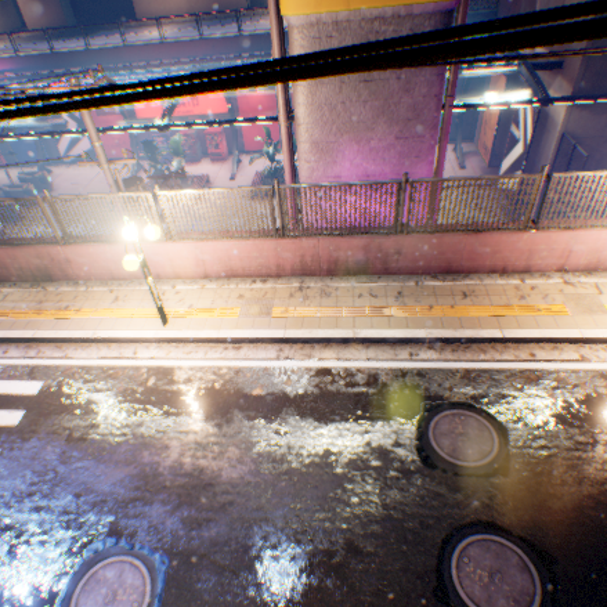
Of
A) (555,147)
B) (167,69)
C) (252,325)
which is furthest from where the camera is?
(167,69)

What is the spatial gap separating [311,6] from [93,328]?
7.62 meters

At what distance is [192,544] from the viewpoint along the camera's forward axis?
235 inches

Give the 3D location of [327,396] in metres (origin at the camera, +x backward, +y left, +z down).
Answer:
(-7.86, -0.41, 1.68)

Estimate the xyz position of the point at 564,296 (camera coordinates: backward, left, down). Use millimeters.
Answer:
(-9203, -5263, -102)

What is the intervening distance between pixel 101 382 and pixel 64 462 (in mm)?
1747

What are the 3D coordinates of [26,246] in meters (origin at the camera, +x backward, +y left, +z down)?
(-10.29, 6.55, -1.31)

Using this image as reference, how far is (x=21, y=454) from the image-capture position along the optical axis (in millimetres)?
7274

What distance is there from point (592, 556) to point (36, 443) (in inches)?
339

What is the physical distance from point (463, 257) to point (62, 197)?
8.58m

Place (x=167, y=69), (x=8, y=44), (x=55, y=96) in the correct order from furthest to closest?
(x=8, y=44), (x=167, y=69), (x=55, y=96)

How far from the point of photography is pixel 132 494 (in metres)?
6.60

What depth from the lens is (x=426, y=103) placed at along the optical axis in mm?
9372

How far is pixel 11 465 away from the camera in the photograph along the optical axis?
711cm

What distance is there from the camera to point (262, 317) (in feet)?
30.6

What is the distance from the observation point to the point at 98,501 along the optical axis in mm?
6535

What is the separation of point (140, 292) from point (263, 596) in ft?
23.4

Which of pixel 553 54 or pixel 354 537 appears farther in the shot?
pixel 553 54

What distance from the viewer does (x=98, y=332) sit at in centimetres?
928

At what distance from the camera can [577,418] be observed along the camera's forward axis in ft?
23.7

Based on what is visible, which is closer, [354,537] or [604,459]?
[354,537]

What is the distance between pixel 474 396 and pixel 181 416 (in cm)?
514

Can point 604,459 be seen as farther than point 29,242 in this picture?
No
